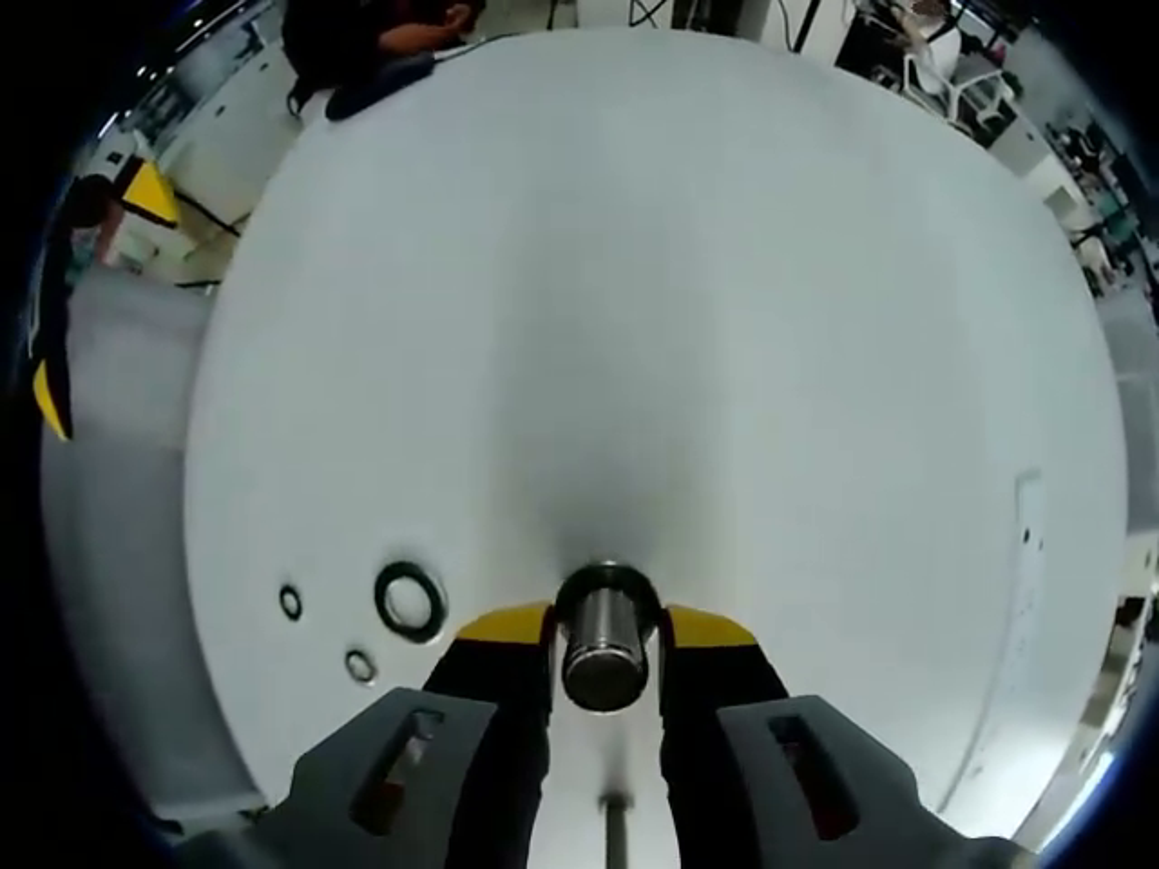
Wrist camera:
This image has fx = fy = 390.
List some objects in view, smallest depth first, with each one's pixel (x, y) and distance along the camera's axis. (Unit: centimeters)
1. black ring: [627, 580]; 12.3 cm
2. black ring: [290, 601]; 14.0 cm
3. black ring: [393, 571]; 14.0 cm

